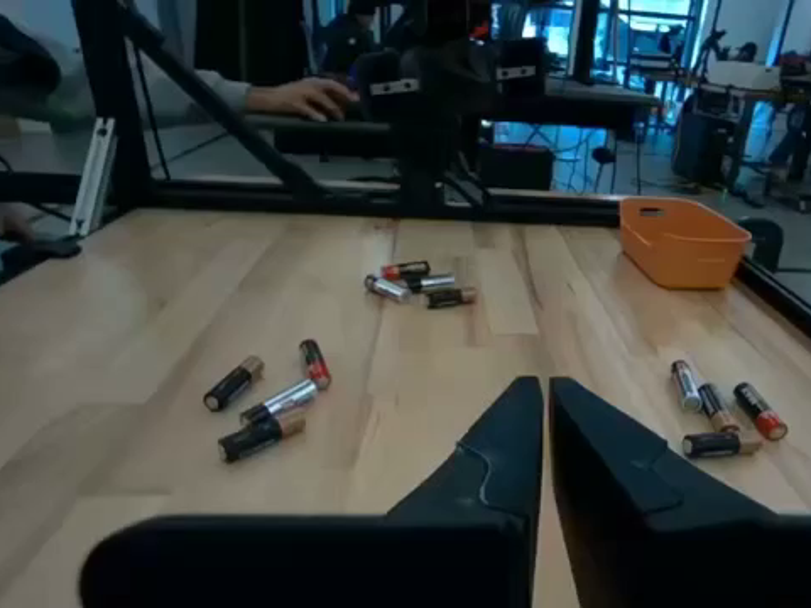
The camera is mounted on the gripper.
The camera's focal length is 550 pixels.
What distance is the silver battery near (377, 286) from the camera at? (in inches) Digits only.

20.0

How far left or right of the fingertips is the silver battery near (377, 286)? (in inches) Digits only. Use signs: + is right.

-4.4

